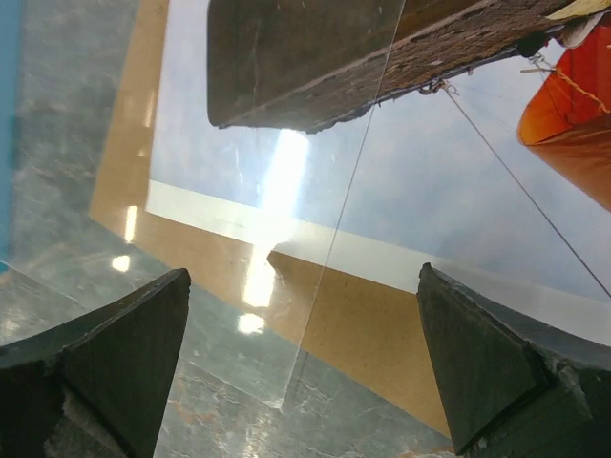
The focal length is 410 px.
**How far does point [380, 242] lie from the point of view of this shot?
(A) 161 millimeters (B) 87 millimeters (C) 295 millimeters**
A

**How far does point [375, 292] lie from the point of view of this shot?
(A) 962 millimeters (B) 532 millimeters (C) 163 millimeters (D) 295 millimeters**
C

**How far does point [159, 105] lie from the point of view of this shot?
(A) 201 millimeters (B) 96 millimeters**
A

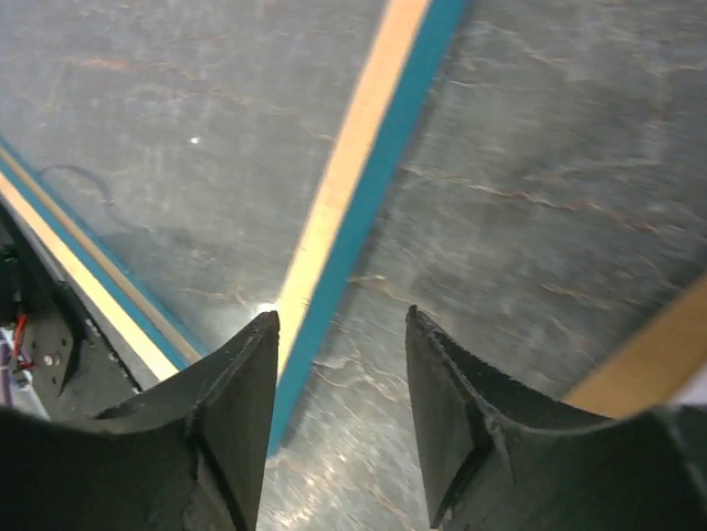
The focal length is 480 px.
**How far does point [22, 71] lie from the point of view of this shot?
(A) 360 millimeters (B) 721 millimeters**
A

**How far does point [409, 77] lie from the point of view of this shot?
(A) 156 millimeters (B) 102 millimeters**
A

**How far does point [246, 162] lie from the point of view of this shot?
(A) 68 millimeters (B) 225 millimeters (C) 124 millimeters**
B

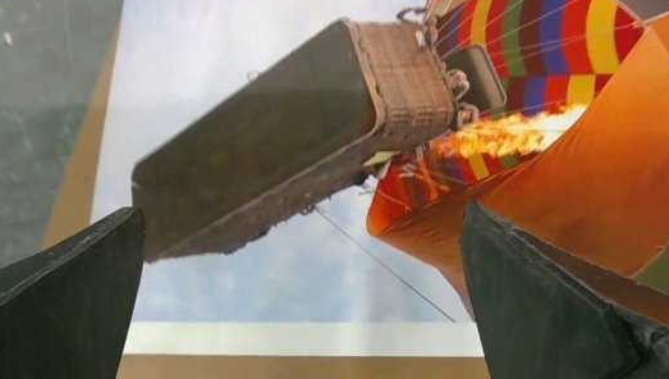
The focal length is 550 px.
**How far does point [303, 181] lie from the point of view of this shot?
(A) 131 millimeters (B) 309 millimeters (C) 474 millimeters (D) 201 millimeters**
B

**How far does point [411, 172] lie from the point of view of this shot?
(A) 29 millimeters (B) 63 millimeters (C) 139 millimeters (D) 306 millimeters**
D

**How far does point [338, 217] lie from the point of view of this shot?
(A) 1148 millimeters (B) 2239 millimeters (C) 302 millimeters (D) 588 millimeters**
C

